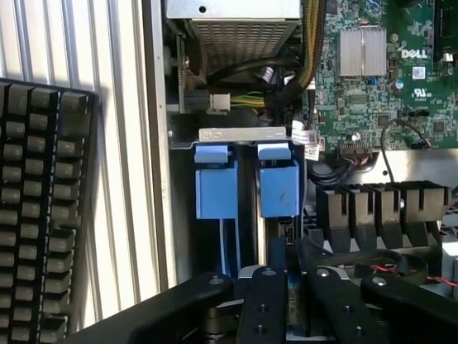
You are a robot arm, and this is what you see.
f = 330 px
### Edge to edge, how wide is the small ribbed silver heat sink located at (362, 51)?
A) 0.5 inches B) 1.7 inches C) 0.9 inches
B

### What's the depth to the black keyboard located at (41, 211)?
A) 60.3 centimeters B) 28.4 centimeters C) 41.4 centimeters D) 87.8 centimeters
B

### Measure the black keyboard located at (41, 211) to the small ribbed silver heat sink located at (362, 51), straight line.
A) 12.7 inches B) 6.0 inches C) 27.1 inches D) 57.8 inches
A

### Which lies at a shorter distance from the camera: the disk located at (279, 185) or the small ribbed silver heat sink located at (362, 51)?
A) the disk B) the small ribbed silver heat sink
A

